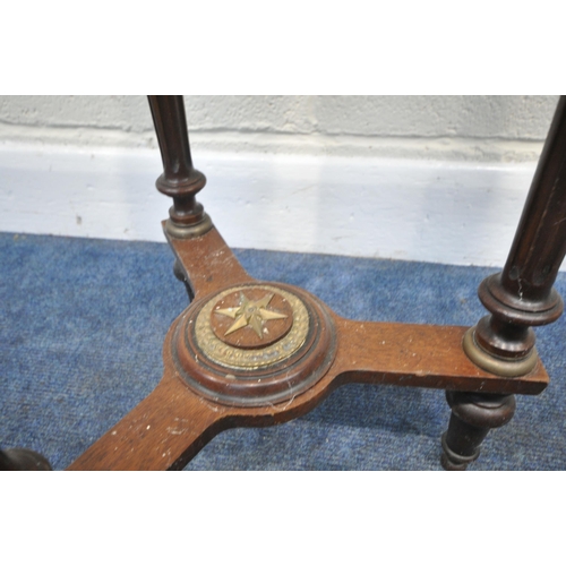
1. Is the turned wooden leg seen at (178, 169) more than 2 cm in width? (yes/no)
Yes
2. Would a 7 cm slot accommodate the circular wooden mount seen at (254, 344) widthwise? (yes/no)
No
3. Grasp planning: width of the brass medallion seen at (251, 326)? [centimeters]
10.0 cm
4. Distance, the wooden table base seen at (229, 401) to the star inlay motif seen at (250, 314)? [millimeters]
85 mm
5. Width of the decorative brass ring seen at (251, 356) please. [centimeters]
9.5 cm
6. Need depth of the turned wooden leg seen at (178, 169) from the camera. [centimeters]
79.2 cm
